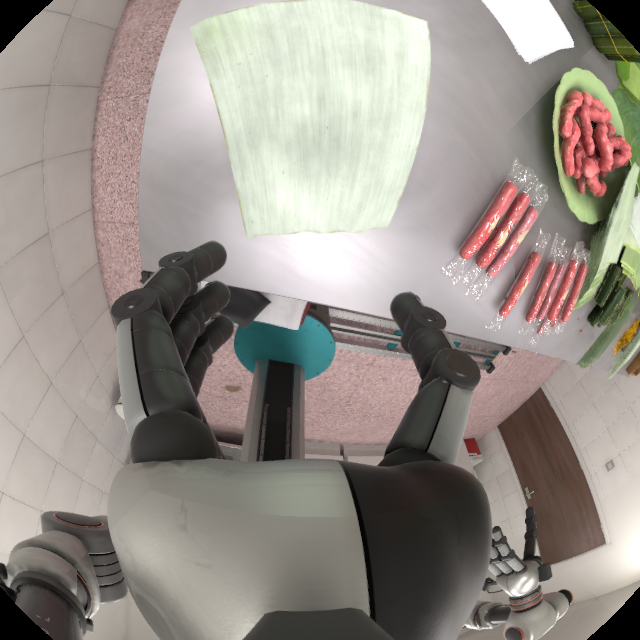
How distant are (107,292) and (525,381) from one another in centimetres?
342.5

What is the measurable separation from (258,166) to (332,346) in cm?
88.2

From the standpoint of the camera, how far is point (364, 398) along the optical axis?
1.723 metres

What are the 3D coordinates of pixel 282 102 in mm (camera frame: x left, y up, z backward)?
(32, 185, -155)

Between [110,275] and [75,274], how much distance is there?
23.6cm

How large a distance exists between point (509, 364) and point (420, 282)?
2.010 m

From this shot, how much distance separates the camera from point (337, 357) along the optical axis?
1438mm

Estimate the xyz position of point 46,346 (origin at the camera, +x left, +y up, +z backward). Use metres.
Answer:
(1.212, -0.117, -0.627)

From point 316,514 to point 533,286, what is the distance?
0.419m

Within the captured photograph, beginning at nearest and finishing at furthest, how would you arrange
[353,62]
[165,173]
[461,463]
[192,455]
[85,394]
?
[192,455]
[353,62]
[165,173]
[85,394]
[461,463]

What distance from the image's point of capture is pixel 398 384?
164.1 centimetres

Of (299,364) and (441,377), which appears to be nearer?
(441,377)

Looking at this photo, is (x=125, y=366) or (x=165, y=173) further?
(x=165, y=173)

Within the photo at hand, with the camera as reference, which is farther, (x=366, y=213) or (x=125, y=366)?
(x=366, y=213)

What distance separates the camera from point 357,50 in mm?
123

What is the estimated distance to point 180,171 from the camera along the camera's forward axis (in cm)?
18.6

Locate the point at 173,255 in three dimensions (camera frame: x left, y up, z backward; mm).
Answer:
(63, 28, -93)

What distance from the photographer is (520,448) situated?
1.963 meters

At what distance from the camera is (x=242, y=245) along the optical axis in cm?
24.1

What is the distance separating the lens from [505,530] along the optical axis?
160.6 cm

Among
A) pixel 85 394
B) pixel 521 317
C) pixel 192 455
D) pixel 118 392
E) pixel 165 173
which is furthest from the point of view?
pixel 118 392

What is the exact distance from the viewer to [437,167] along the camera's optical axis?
0.194m

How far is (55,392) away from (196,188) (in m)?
1.331
